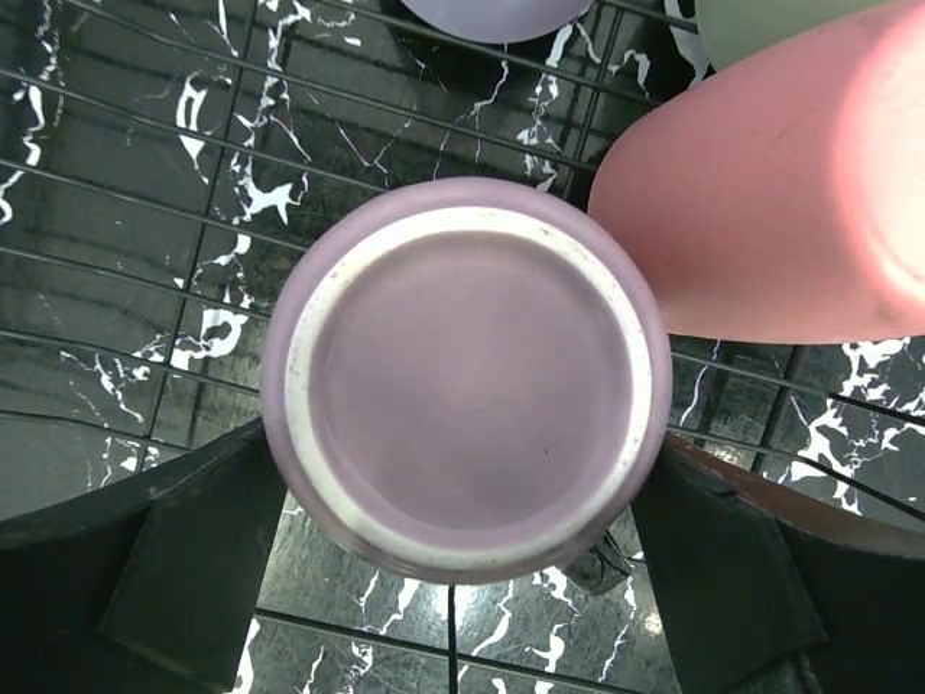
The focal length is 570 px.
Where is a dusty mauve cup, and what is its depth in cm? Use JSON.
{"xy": [466, 379], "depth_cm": 11.0}
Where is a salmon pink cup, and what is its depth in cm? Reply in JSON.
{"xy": [766, 188], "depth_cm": 10.0}
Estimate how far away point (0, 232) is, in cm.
20.6
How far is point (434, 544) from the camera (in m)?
0.107
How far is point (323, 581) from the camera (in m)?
0.230
